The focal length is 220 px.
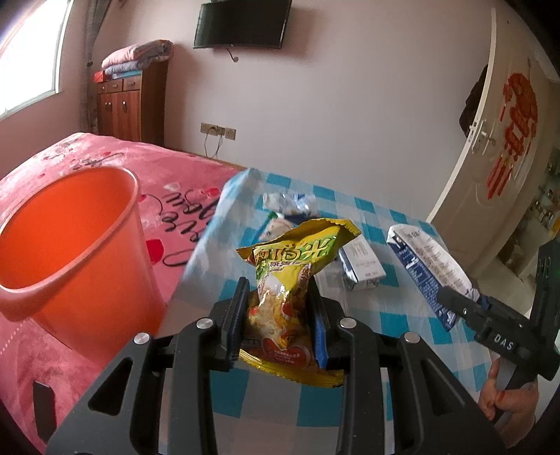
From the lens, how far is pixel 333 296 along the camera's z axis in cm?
24.9

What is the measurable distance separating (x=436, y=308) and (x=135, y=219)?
11.96 inches

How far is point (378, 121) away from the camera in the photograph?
119.9 cm

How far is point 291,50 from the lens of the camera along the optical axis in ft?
3.524

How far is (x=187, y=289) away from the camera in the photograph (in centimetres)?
23.9

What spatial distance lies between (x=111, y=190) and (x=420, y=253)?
1.226 feet

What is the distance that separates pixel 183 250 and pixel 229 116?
1.418 meters

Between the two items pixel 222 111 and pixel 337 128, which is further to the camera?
pixel 222 111

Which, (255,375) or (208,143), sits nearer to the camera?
(255,375)

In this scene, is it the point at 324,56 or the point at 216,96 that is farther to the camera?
the point at 216,96

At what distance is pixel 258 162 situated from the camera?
1.655 m

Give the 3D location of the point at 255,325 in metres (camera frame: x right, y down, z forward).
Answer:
(-0.009, 0.042, 0.087)

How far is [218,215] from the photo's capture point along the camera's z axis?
1.155 ft

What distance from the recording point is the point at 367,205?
1.709 ft

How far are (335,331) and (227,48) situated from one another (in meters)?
1.796

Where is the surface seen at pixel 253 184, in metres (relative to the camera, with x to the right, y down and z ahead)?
(-0.051, -0.096, 0.459)

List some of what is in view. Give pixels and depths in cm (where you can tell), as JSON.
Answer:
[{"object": "small white carton", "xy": [362, 266], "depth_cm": 29.7}, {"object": "pink blanket", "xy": [182, 186], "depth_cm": 60.2}, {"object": "orange bucket", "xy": [70, 245]}]

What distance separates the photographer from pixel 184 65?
1295 millimetres
